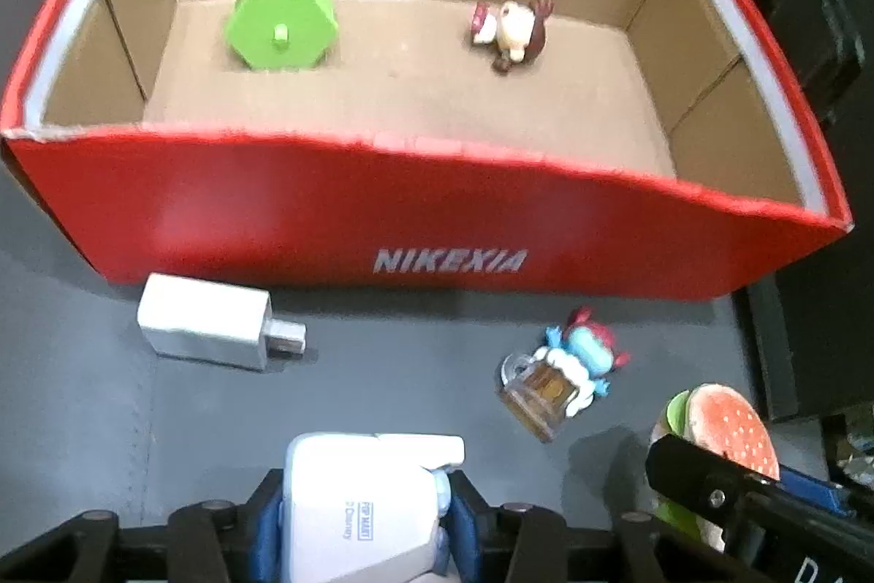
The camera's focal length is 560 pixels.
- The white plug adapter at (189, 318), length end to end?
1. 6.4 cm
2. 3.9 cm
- 1
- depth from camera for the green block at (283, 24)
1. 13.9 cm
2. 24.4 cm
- 2
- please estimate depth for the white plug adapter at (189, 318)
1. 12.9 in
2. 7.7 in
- 2
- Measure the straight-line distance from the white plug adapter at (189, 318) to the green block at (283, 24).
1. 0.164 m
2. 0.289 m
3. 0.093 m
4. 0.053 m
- 1
